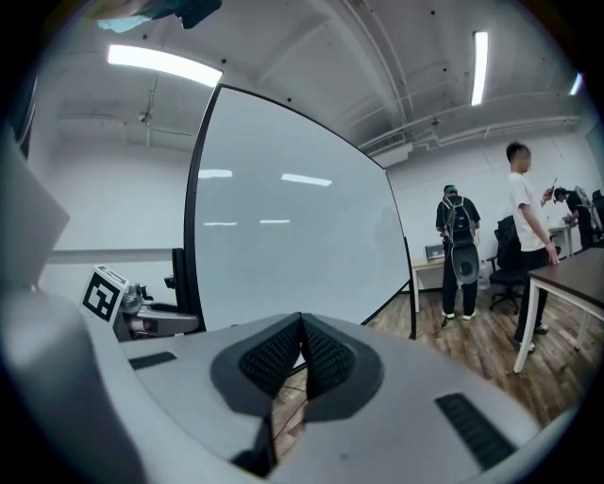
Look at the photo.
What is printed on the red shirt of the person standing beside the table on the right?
That person's shirt is white, not red.
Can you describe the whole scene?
A gray gripper with dark ridged fingertips fills the bottom of the view, with a large reflective white board behind it. On the right, people stand near tables and a black office chair on a wood-look floor. To the left there is a black-and-white square marker on a device, and bright strip lights hang from the ceiling.
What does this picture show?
It is a fisheye view over a gripper's closed jaws, showing an indoor room with a large board and a few people on the right.
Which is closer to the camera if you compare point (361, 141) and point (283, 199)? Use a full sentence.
Looking at point (361, 141) and point (283, 199), the camera sits closer to point (283, 199).
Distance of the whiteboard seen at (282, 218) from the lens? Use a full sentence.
The estimated depth of the whiteboard seen at (282, 218) from the camera is 36 centimetres.
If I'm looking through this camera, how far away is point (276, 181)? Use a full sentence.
Point (276, 181) has a depth from the camera of 36 centimetres.
